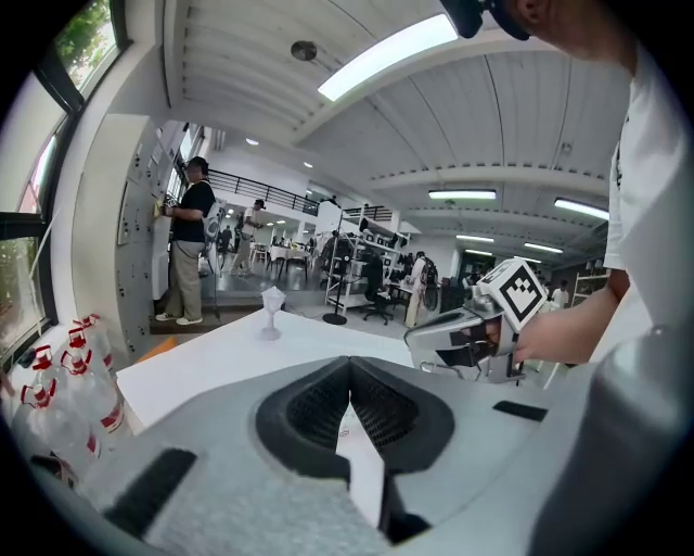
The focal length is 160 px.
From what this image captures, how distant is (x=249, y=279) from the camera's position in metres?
3.171

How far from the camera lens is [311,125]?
1738 mm

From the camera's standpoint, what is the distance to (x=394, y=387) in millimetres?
68

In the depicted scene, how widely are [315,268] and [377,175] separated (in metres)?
2.906

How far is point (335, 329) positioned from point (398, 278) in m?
3.671

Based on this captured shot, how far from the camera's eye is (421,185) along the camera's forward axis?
299.3 centimetres

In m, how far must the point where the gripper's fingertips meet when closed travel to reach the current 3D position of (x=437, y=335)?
0.138

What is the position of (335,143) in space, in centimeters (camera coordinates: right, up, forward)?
(-17.0, 223.3, 232.3)

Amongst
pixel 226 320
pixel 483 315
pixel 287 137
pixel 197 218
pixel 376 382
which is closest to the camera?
pixel 376 382

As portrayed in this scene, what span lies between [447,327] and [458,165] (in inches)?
126.01

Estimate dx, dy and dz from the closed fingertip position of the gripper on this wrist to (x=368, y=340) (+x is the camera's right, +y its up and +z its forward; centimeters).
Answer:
(9.0, -22.7, 57.1)

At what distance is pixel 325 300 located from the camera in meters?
3.401

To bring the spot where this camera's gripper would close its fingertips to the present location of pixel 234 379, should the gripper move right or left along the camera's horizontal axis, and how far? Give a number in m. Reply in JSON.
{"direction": "left", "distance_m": 0.283}

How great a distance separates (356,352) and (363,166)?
3455 millimetres

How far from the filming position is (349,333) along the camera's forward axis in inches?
28.18

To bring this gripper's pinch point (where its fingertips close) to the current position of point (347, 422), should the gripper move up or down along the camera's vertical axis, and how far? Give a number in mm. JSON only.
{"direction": "down", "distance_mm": 258}

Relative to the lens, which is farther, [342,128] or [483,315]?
[342,128]

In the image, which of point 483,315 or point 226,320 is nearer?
point 483,315

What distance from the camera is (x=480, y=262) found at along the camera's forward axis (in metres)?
4.337

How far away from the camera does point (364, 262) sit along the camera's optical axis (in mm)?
3399

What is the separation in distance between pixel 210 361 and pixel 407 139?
299.1 centimetres

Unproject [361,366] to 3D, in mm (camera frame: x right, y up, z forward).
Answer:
(10, -58, 97)

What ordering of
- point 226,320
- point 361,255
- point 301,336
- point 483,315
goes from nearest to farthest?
point 483,315
point 301,336
point 226,320
point 361,255

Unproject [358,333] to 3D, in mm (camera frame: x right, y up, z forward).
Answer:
(58, -267, 730)

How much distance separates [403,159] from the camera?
2.404 metres

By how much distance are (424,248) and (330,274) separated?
135.49 inches

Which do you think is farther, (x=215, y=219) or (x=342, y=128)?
(x=342, y=128)
